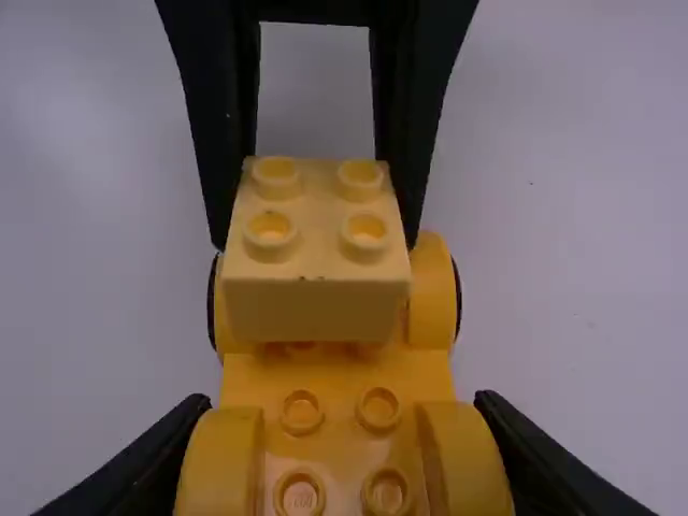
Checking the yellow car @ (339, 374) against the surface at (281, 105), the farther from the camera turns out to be the surface at (281, 105).
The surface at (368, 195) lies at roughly 8.3 cm from the camera.
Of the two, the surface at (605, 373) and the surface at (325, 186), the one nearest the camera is the surface at (325, 186).
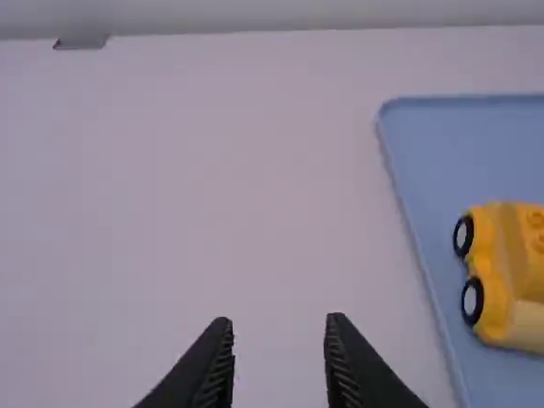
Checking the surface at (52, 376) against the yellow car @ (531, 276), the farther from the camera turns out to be the surface at (52, 376).
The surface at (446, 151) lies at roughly 33.1 cm from the camera.
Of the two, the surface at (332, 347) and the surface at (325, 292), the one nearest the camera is the surface at (332, 347).
